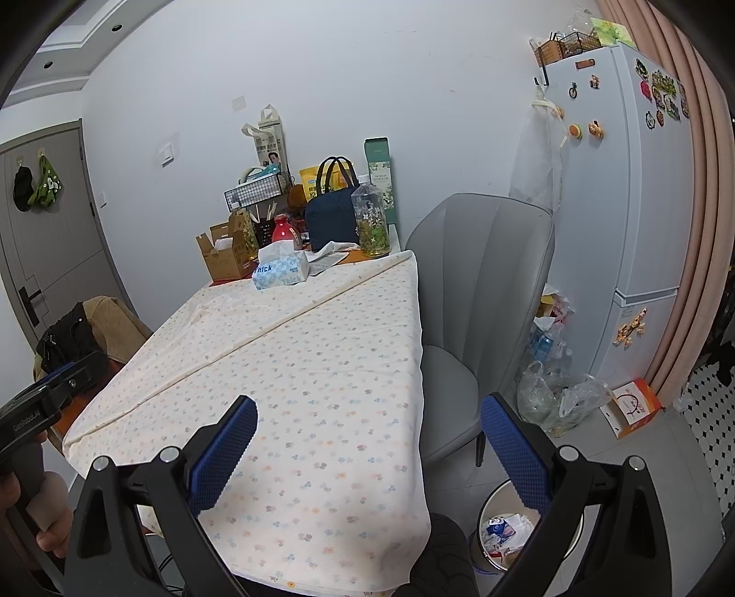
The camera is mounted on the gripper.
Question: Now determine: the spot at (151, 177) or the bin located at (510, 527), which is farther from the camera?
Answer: the spot at (151, 177)

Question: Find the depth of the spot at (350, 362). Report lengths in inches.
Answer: 16.6 inches

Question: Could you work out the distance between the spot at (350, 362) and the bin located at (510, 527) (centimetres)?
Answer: 64.9 centimetres

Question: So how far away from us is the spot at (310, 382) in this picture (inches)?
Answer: 15.6 inches

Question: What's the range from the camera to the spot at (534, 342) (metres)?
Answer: 1.006 metres

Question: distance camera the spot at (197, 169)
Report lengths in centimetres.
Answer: 104.2 centimetres

